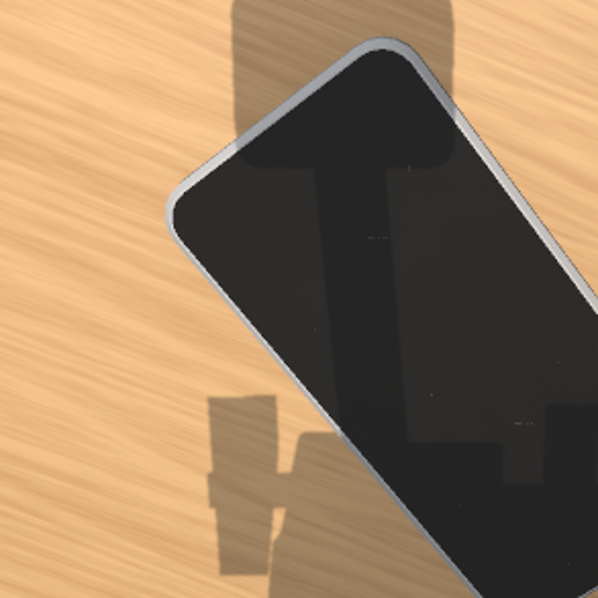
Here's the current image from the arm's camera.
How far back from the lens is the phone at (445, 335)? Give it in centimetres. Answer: ~23.2 cm
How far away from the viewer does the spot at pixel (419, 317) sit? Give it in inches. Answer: ~9.1 in
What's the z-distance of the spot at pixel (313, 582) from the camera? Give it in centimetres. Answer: ~26.7 cm
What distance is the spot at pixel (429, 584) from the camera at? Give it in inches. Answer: ~10.4 in
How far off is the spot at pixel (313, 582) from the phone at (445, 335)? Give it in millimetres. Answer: ~80 mm
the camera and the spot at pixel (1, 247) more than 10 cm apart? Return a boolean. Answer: true
